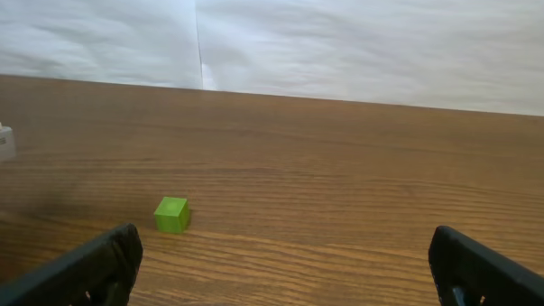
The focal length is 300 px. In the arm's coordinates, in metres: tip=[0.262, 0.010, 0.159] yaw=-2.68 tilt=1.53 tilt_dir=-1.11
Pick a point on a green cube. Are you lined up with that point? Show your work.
Green cube: pixel (171, 213)
Going straight down, the gripper lands: below the picture
Error right in the picture: about -0.113 m
Error up in the picture: about 0.155 m
Picture right, in the arm's axes = (cos(yaw), sin(yaw)) = (cos(-2.68), sin(-2.68)) = (-0.895, -0.445)
Picture up, in the arm's axes = (-sin(yaw), cos(yaw)) = (0.445, -0.895)
Move = error right * picture right + error up * picture up = -0.113 * (-0.895, -0.445) + 0.155 * (0.445, -0.895) = (0.170, -0.088) m
Target = tip + move = (0.262, 0.010) + (0.170, -0.088) = (0.432, -0.078) m
Length of the move = sqrt(0.170^2 + (-0.088)^2) = 0.191 m
Lined up (within 0.02 m)? 0.191 >= 0.02, so no
